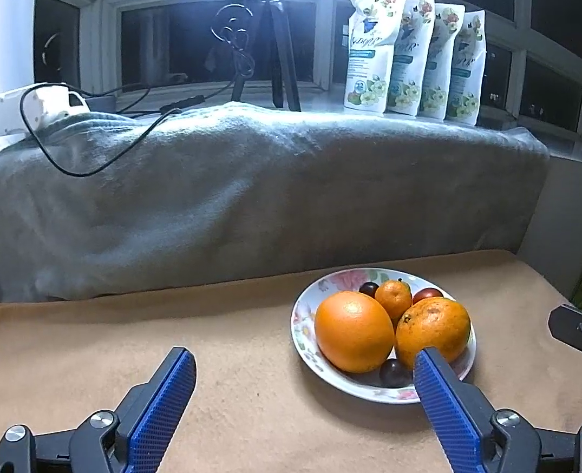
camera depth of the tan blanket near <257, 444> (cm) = 21
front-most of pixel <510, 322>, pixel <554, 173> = pixel <510, 322>
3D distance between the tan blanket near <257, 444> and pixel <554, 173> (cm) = 56
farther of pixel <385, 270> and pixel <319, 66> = pixel <319, 66>
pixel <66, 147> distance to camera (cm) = 27
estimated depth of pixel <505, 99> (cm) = 117
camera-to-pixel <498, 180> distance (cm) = 39
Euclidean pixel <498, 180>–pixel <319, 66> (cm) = 79
